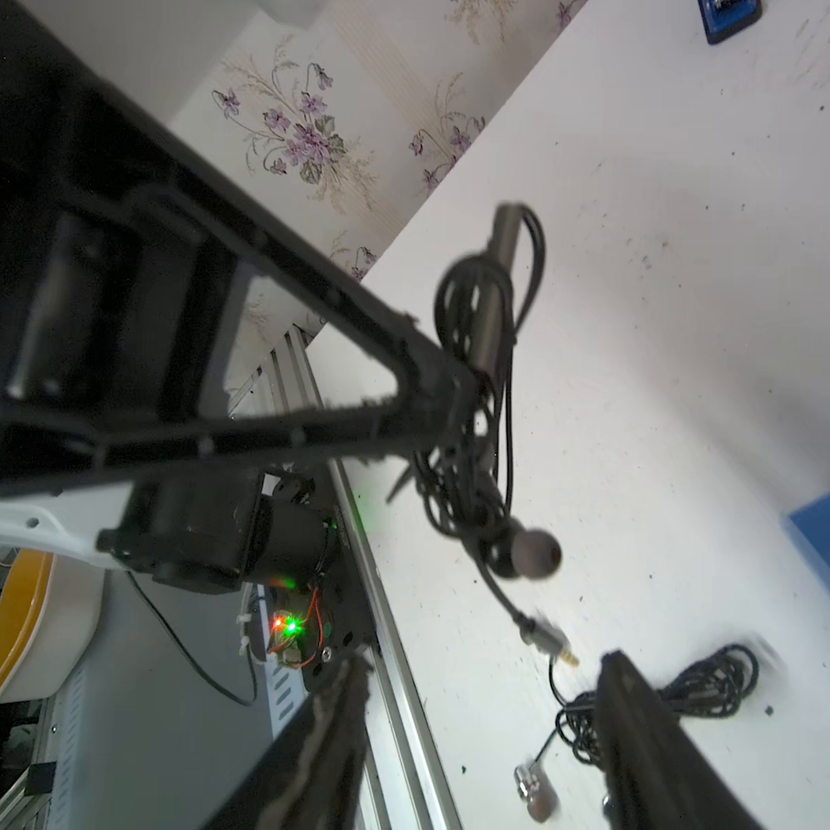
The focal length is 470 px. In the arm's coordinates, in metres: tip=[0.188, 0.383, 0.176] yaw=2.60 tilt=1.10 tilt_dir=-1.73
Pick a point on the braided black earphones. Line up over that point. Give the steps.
Braided black earphones: pixel (702, 683)
Going straight down, the gripper lands at: (689, 689)
Offset right in the picture ≈ 0.009 m
Offset up in the picture ≈ 0.002 m
Picture right, in the arm's axes = (cos(yaw), sin(yaw)) = (cos(2.60), sin(2.60)) = (-0.857, 0.516)
Picture up, in the arm's axes = (-sin(yaw), cos(yaw)) = (-0.516, -0.857)
Move = offset right * picture right + offset up * picture up = 0.009 * (-0.857, 0.516) + 0.002 * (-0.516, -0.857) = (-0.009, 0.003) m
New position = tip + move = (0.188, 0.383) + (-0.009, 0.003) = (0.179, 0.386) m
Length of the move = sqrt((-0.009)^2 + 0.003^2) = 0.009 m
Lined up already (within 0.02 m)? 0.009 < 0.02, so yes
